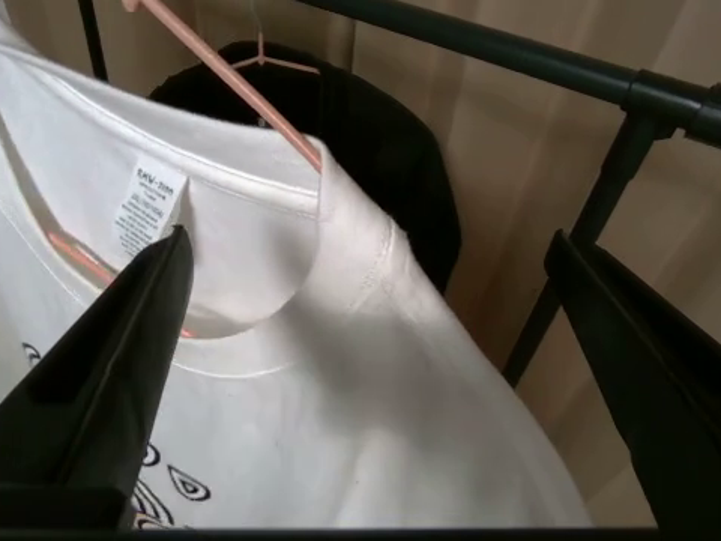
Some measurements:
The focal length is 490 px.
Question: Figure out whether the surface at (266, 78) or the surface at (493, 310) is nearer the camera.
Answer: The surface at (266, 78) is nearer.

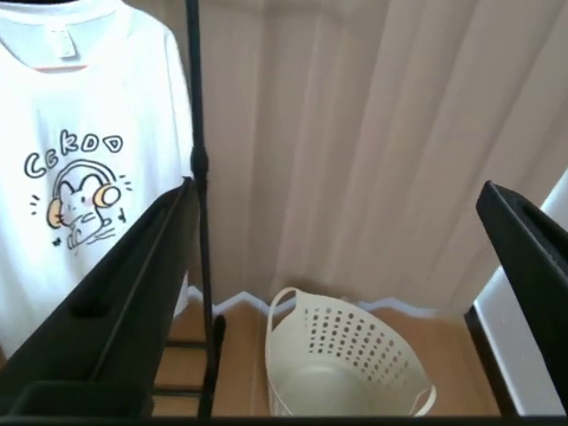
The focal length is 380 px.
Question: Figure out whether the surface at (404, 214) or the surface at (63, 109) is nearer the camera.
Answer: The surface at (63, 109) is nearer.

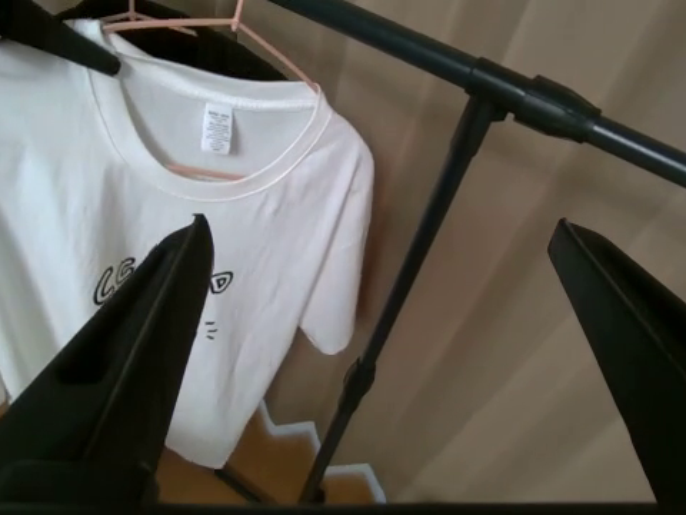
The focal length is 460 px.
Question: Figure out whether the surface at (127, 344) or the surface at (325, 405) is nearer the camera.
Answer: The surface at (127, 344) is nearer.

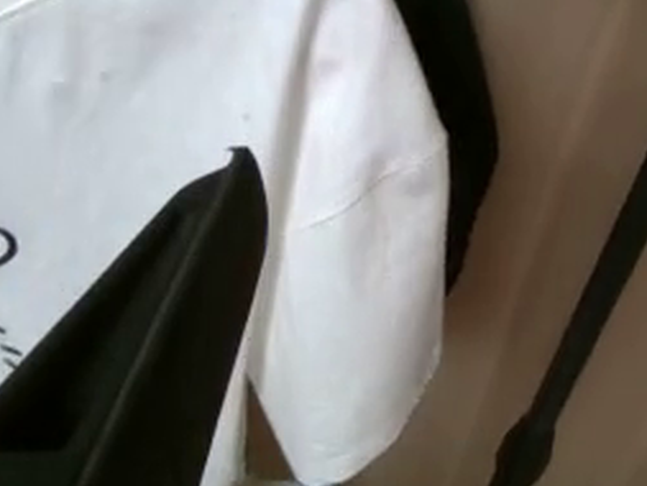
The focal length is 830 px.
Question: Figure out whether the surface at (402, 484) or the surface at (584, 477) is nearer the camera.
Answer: The surface at (584, 477) is nearer.

